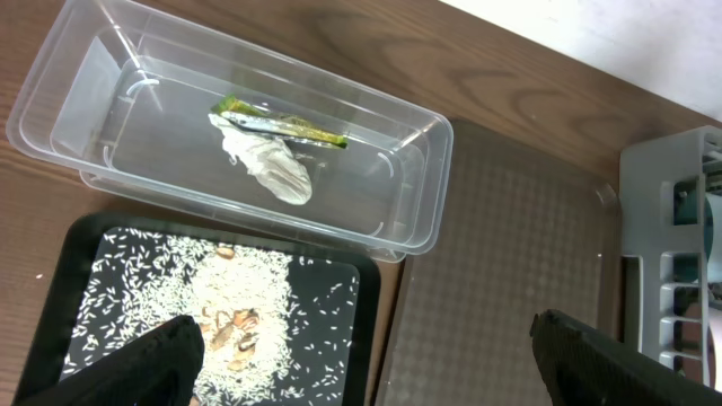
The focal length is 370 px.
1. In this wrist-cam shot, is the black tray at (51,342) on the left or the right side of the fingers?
left
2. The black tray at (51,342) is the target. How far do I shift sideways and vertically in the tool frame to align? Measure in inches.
left 10.1; down 6.4
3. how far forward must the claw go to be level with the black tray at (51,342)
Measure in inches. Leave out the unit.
5.8
